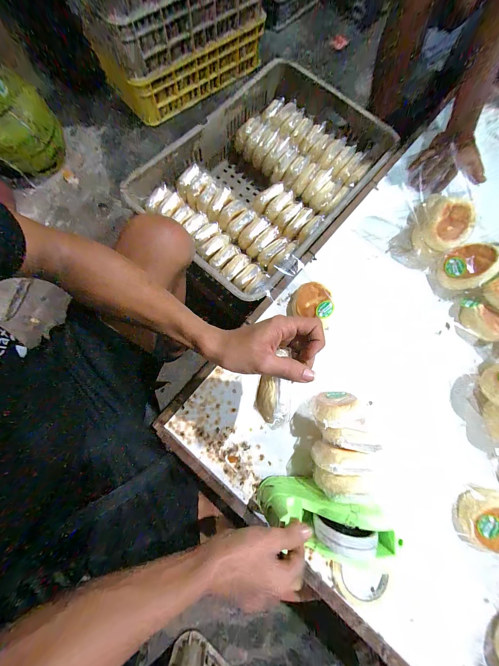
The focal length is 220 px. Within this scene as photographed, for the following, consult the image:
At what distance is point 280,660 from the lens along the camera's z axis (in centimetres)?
56.8

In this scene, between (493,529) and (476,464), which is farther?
(476,464)

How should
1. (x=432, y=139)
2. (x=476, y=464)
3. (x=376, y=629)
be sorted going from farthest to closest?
(x=432, y=139) > (x=476, y=464) > (x=376, y=629)

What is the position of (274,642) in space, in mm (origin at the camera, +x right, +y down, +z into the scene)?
(64, 803, 580)

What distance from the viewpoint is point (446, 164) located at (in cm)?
50.7

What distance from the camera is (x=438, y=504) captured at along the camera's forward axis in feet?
1.376

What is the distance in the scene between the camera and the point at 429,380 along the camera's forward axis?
466 millimetres

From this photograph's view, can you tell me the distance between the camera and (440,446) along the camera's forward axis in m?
0.441

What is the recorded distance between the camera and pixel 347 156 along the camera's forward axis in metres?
0.631

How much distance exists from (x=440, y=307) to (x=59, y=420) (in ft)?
2.396

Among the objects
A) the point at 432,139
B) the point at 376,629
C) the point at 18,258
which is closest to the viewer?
the point at 18,258

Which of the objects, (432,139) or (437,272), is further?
(432,139)

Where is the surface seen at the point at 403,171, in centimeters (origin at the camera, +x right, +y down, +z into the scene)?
(37.4, -39.1, 54.4)

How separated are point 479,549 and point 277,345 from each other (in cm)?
54.3

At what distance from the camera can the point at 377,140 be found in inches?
23.62

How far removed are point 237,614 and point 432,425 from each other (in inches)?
27.55

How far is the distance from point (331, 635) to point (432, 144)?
4.272ft

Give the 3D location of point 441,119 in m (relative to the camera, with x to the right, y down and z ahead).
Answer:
(0.486, -0.542, 0.567)

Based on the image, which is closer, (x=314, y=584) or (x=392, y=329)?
(x=314, y=584)

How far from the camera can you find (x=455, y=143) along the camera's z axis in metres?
0.508

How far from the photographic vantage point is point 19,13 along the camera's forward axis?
263mm

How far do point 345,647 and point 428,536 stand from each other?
1.628ft

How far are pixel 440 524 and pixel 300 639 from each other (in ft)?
1.759
